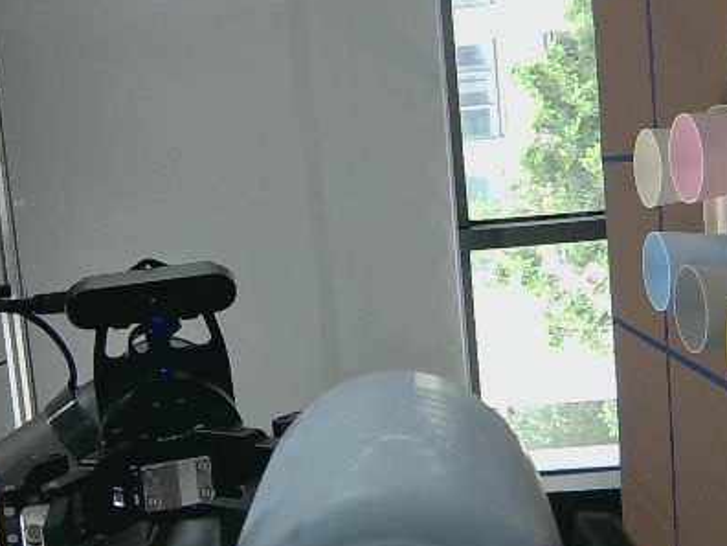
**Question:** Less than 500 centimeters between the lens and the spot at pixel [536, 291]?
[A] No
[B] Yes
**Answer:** B

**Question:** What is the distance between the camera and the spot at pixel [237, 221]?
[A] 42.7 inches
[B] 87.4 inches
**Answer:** B

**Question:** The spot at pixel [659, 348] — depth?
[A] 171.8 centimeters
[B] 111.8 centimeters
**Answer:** B

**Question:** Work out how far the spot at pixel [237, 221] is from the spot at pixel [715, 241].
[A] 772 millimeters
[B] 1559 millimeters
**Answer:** B

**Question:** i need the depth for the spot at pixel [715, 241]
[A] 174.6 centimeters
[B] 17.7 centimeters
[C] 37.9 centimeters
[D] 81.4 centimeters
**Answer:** D

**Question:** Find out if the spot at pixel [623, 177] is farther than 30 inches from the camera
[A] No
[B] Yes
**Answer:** B

